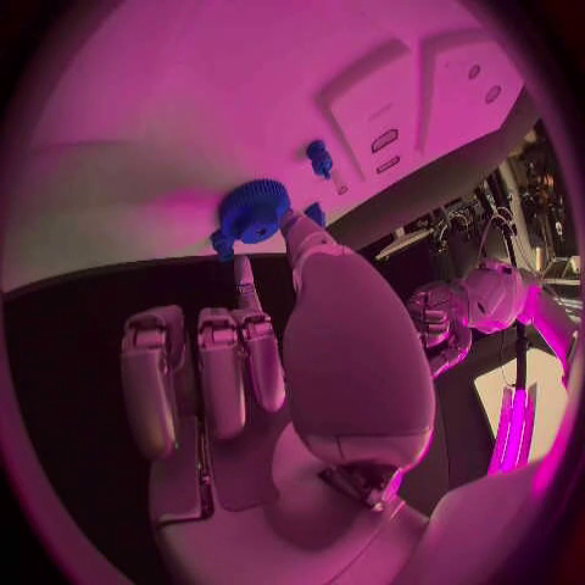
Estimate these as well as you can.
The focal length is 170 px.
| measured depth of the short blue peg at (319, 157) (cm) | 9.3 |
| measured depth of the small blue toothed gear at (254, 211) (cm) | 11.5 |
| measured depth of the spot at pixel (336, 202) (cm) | 18.4 |
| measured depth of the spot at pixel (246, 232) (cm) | 12.3 |
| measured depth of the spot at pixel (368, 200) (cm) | 20.5 |
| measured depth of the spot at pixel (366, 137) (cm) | 8.7 |
